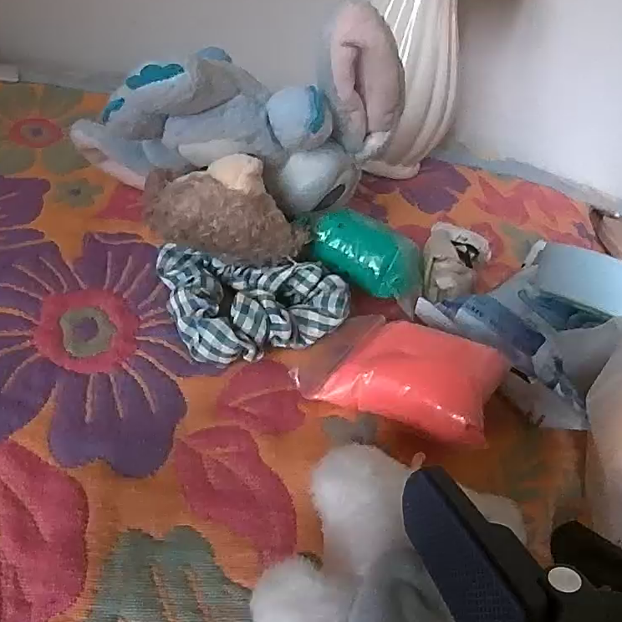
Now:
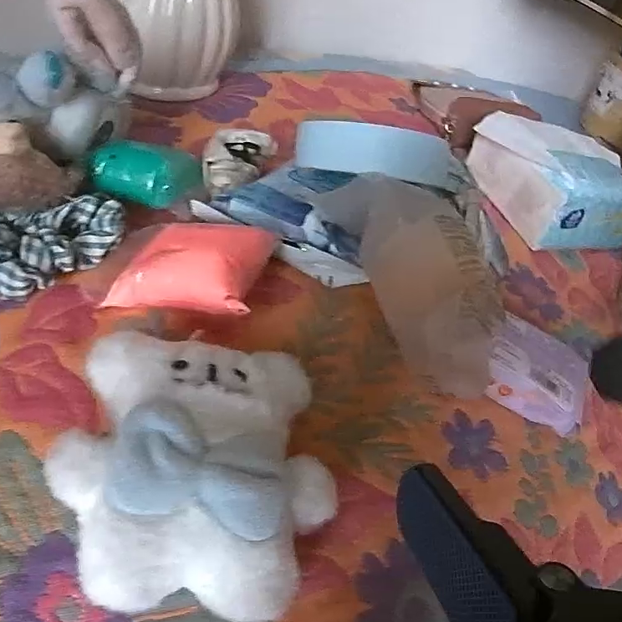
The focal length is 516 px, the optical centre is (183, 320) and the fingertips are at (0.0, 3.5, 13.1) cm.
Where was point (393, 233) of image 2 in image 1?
out of view
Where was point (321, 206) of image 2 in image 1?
[555, 339]
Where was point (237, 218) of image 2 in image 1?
[464, 331]
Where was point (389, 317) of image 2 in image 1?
[608, 476]
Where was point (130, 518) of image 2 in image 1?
out of view
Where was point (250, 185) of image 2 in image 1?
[479, 296]
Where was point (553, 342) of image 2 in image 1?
out of view
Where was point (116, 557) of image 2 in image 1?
out of view
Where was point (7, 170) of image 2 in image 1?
[236, 211]
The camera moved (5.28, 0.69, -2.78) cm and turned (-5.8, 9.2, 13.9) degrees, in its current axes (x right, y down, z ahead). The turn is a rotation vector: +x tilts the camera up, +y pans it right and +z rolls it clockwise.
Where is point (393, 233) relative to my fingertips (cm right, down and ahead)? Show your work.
In image 1: out of view, so can't triangulate
Depth by eye ≈ 17.8 cm
Right of the camera ≈ 7.8 cm
Down from the camera ≈ -3.2 cm
Offset = (right, down, depth) - fingertips = (7.8, -3.2, 17.8) - (0.0, 3.5, 13.1) = (7.8, -6.7, 4.7) cm
Between the fingers? no
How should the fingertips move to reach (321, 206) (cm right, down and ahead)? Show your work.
In image 1: (555, 339)
Lens distortion: too large to triangulate
Depth by eye ≈ 21.0 cm
Right of the camera ≈ 5.9 cm
Down from the camera ≈ -4.9 cm
Offset = (right, down, depth) - fingertips = (5.9, -4.9, 21.0) - (0.0, 3.5, 13.1) = (5.9, -8.4, 7.9) cm
Between the fingers? no
